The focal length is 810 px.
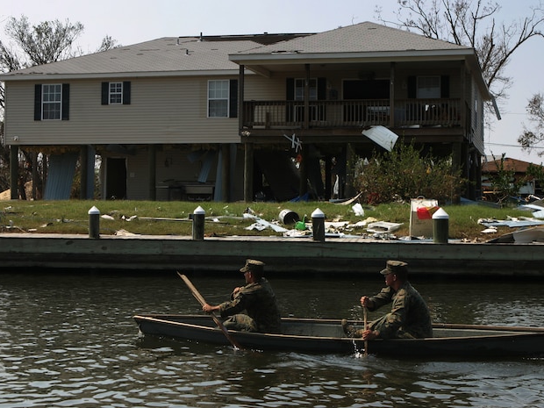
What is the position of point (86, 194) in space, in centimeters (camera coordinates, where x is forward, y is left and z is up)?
(3374, 776, 40)

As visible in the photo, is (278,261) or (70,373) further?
(278,261)

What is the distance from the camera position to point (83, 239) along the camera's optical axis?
67.6 ft

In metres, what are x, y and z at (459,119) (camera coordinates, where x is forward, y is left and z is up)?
(27.62, -6.42, 2.89)

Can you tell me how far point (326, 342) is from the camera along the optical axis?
11.6m

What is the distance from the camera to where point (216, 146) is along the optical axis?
32913 millimetres

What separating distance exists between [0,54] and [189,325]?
41351 millimetres

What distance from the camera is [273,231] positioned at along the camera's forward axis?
2222 centimetres

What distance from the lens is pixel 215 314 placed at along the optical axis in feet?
43.4

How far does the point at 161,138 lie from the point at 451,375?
2349cm

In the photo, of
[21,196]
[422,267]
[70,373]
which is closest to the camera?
[70,373]

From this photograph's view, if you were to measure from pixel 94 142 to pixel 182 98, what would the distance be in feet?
13.6

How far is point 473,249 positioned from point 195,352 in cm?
948

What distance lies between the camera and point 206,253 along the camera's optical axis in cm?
2007

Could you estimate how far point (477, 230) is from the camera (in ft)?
71.4

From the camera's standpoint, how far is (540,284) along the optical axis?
748 inches

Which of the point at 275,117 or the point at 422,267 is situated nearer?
the point at 422,267

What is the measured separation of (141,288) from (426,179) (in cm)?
1064

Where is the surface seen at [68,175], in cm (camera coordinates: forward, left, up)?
(3499, 881, 126)

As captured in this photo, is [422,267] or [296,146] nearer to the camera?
[422,267]

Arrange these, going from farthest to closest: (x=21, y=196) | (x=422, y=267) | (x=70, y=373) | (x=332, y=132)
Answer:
(x=21, y=196) > (x=332, y=132) > (x=422, y=267) > (x=70, y=373)

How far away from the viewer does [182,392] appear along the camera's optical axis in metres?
9.71

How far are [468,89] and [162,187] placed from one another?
1306 centimetres
